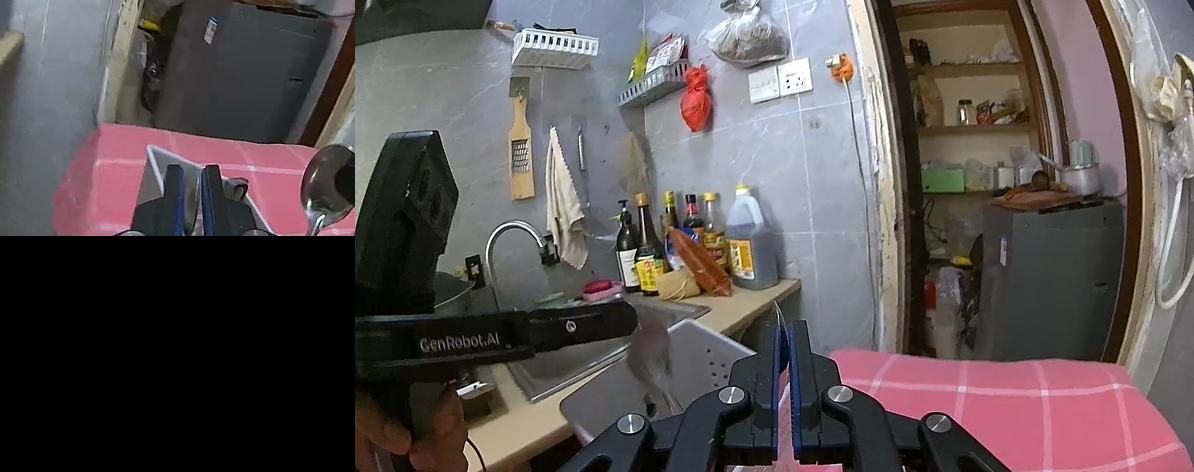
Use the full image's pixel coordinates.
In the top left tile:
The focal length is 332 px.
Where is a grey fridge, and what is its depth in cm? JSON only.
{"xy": [240, 65], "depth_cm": 122.9}
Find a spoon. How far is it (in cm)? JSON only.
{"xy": [323, 178], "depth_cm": 16.5}
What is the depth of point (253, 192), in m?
0.403
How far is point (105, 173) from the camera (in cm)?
37.6
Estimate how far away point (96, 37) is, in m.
0.705
